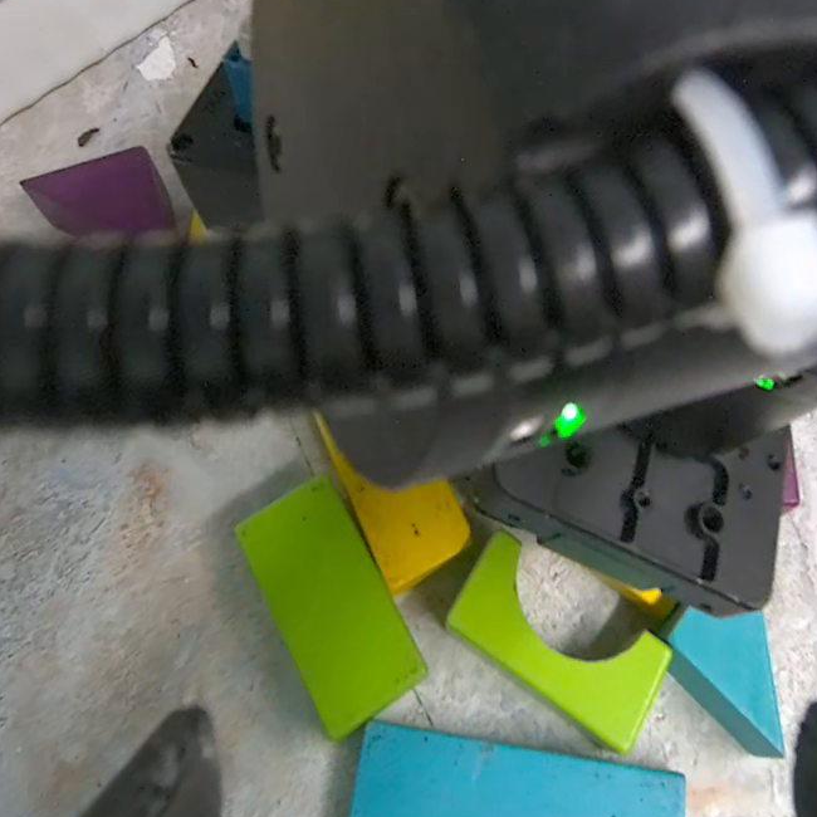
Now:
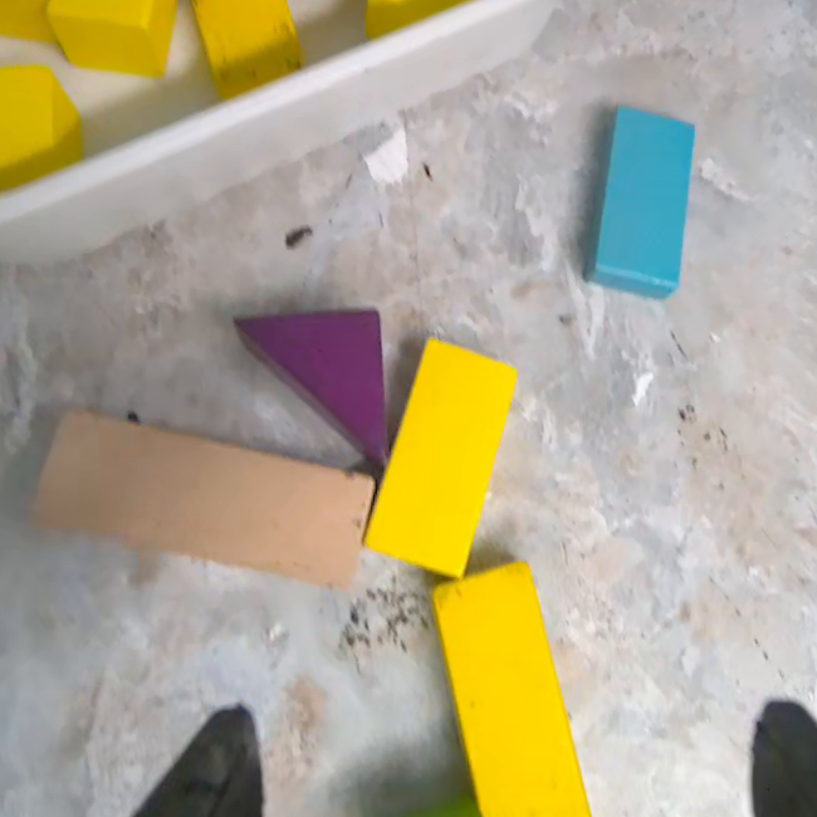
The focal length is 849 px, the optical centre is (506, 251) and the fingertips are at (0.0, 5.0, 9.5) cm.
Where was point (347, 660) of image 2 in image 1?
[182, 439]
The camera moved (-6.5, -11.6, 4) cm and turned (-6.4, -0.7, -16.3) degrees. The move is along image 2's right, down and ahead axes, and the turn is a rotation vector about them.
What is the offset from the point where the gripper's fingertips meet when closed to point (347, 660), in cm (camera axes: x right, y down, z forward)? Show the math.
Match in image 1: (182, 439)
Lens distortion: small
Corrected for the turn = (182, 439) rotated by (6.4, 0.7, 16.3) degrees = (172, 247)
Disparity in y = 247 - 660 = -413 px
Pixels from centre = 247 - 251 = -4 px
Depth = (focal length * move down - pixels from centre * move ahead) / disparity = (849 * (-11.6) - (-4) * 4) / (-413) = (-9848.4 - (-16)) / (-413) = -9832.4 / (-413) = 23.8 cm
Right of the camera ≈ -4.5 cm
Down from the camera ≈ 10.7 cm
Offset = (right, down, depth) - fingertips = (-4.5, 10.7, 23.8) - (0.0, 5.0, 9.5) = (-4.5, 5.7, 14.3) cm
Would closing now pinch that exact spot? no
